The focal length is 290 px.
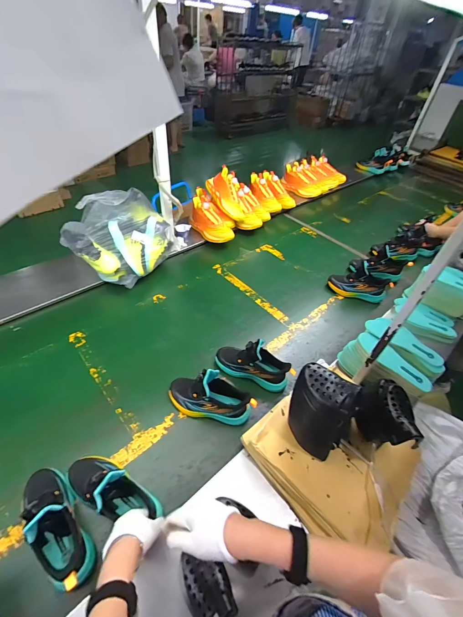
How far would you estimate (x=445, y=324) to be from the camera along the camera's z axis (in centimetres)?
97.5

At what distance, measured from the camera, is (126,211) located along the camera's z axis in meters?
1.050

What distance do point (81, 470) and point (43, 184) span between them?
1.976 ft

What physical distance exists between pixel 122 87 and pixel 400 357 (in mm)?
814

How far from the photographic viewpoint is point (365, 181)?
191.6 centimetres

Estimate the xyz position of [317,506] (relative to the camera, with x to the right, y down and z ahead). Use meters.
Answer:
(0.172, 0.393, 0.574)

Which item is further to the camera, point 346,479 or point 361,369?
point 361,369

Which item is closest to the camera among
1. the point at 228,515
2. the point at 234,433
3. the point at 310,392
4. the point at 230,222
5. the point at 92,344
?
the point at 228,515

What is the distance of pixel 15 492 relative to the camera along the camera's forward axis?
0.617m

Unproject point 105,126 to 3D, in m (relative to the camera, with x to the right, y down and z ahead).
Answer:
(-0.093, -0.135, 0.214)

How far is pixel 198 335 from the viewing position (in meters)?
0.951

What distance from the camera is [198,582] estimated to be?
0.495 m

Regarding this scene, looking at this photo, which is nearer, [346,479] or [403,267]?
[346,479]

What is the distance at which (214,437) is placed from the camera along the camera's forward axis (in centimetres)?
71.3

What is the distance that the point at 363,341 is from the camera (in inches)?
30.80

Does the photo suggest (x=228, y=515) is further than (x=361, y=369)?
No

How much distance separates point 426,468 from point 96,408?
91.2cm

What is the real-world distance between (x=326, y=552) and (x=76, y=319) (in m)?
0.893

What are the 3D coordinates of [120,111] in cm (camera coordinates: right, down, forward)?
(-8.1, -14.4, 21.1)

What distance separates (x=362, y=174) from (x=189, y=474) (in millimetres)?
1913

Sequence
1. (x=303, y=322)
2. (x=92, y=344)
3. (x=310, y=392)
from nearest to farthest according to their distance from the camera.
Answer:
(x=310, y=392), (x=92, y=344), (x=303, y=322)

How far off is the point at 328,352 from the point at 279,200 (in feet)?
2.889

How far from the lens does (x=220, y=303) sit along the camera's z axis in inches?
41.52
